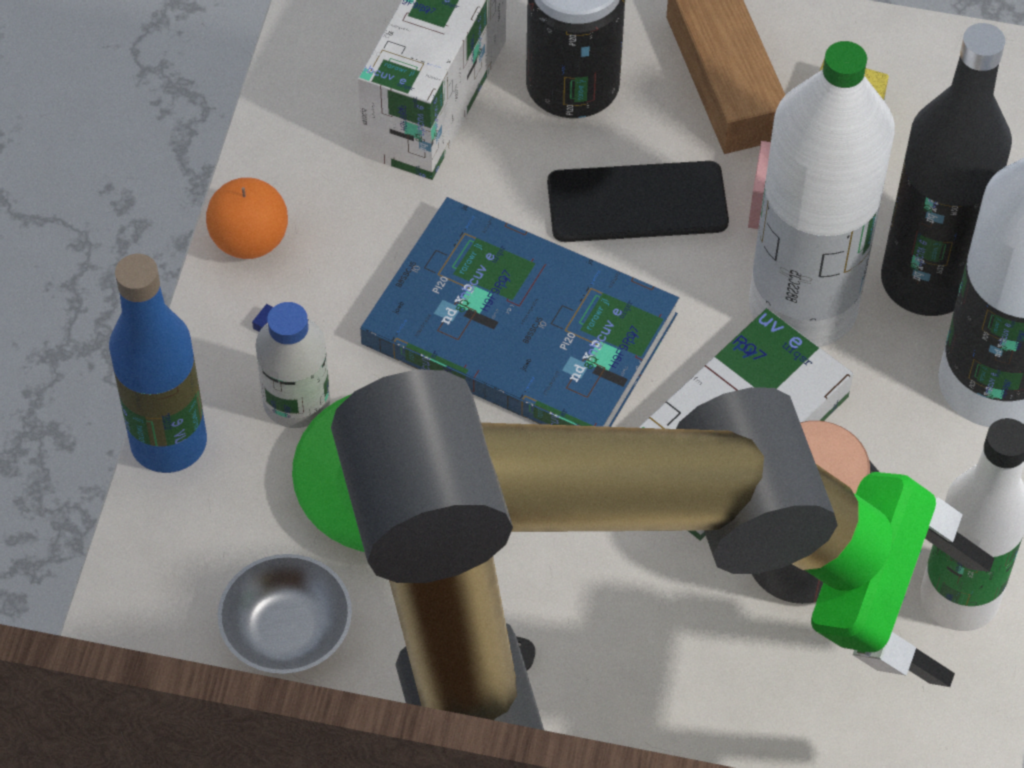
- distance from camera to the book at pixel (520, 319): 2.19 m.
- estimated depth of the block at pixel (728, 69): 2.29 m.
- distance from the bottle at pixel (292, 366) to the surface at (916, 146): 0.49 m.
